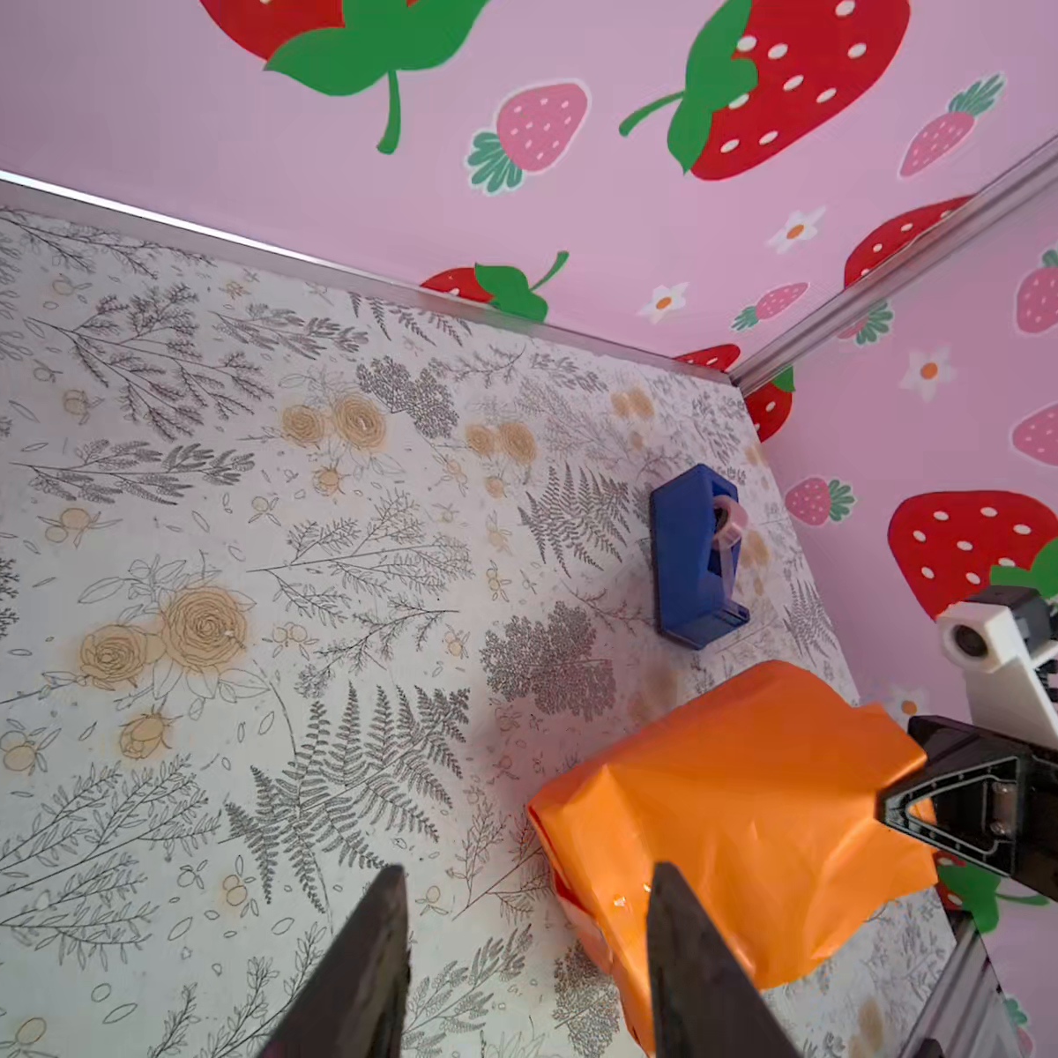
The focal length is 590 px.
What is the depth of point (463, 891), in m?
0.341
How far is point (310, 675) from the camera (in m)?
0.330
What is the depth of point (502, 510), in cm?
46.4
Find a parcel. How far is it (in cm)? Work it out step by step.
Pixel: (737, 805)
Edges: (584, 929), (917, 744)
Apparent span = √((917 − 584)² + (929 − 744)²) = 381 px
Actual span ≈ 20.7 cm
Depth = focal length × actual span ÷ apparent span = 590 × 20.7 ÷ 381 = 32.1 cm
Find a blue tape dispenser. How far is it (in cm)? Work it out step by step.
Pixel: (694, 558)
Edges: (690, 468), (704, 646)
Apparent span = √((704 − 690)² + (646 − 468)²) = 179 px
Actual span ≈ 15.7 cm
Depth = focal length × actual span ÷ apparent span = 590 × 15.7 ÷ 179 = 51.7 cm
